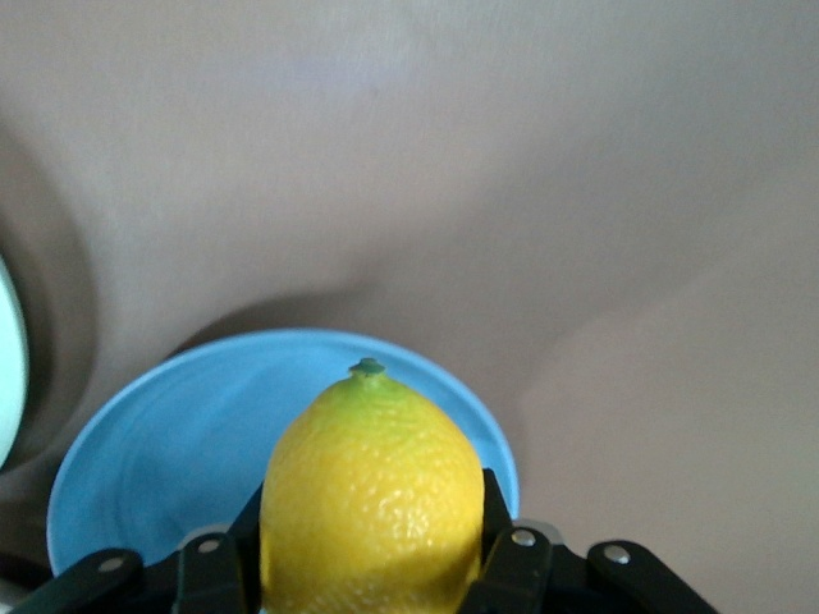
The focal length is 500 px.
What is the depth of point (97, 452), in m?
0.199
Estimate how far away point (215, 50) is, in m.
0.171
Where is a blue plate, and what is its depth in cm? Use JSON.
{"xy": [166, 449], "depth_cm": 21.3}
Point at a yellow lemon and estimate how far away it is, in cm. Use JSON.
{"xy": [371, 493], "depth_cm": 11.3}
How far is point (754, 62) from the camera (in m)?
0.199
